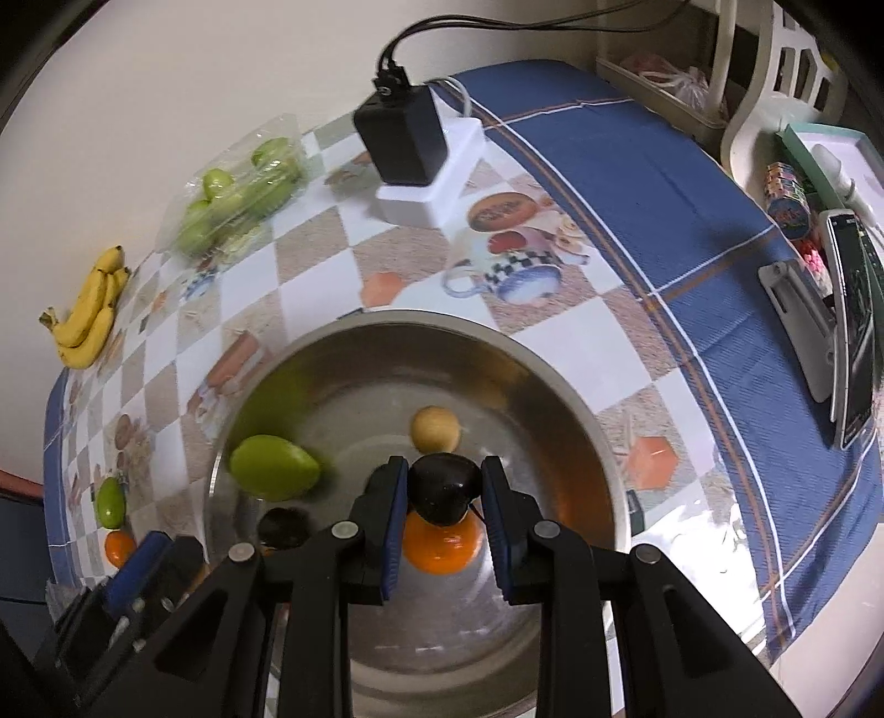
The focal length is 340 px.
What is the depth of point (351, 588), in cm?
6.3
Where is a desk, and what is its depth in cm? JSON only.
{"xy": [635, 182], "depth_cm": 21.0}
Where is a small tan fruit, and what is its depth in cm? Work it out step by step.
Pixel: (435, 428)
Endpoints: (410, 431), (461, 427)
Span in the image = √((461 - 410)² + (431 - 427)²) = 51 px
Real span ≈ 2.5 cm
Distance = focal length · real span / span in the image = 340 · 2.5 / 51 = 16.7 cm
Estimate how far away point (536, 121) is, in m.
0.255
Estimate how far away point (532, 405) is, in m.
0.160
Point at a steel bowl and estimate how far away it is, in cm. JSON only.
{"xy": [558, 386], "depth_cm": 14.6}
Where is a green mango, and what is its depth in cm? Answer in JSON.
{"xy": [273, 466], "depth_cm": 16.7}
